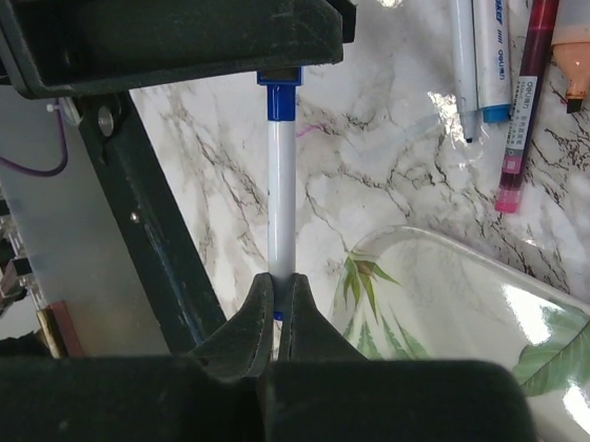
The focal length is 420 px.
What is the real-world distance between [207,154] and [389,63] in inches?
6.75

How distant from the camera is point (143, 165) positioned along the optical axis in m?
0.404

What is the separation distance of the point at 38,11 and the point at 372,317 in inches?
8.52

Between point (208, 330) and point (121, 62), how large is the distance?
0.316m

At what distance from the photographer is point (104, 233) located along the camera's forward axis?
49.5cm

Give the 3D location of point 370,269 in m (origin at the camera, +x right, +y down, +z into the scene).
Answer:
(0.045, 0.029, 0.245)

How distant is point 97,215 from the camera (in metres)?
0.498

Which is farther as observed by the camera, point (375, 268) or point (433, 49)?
point (375, 268)

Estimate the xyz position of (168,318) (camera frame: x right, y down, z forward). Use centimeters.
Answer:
(-13.4, 10.3, 43.5)

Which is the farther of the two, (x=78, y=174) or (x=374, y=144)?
(x=78, y=174)

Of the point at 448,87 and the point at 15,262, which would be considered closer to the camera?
the point at 448,87

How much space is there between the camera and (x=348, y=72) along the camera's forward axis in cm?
23.3

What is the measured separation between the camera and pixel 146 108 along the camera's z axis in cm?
38.0

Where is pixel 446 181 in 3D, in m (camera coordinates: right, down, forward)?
(0.077, -0.020, 0.209)

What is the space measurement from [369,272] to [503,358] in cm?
8.3

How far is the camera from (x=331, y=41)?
0.358 ft

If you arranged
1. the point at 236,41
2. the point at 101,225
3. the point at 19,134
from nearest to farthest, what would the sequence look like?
1. the point at 236,41
2. the point at 101,225
3. the point at 19,134

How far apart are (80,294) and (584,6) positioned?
0.638m

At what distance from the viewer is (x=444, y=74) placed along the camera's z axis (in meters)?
0.198

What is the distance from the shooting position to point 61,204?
57.1 centimetres

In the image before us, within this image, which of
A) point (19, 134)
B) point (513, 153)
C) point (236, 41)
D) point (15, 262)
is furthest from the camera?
point (15, 262)

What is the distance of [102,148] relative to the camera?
0.446 m

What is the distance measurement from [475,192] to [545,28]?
0.242ft
